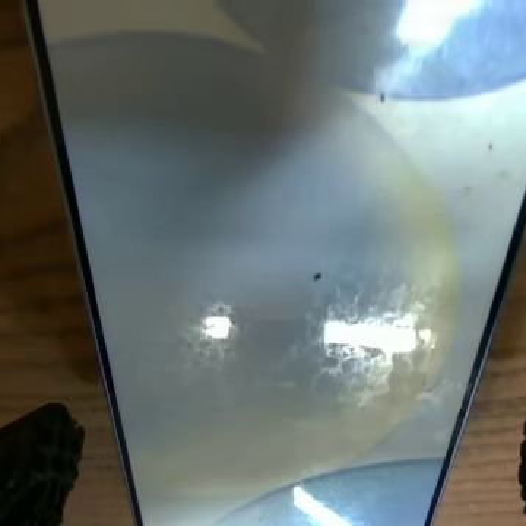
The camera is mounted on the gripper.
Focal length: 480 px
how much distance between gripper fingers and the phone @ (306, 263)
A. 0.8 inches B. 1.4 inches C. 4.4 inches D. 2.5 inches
B

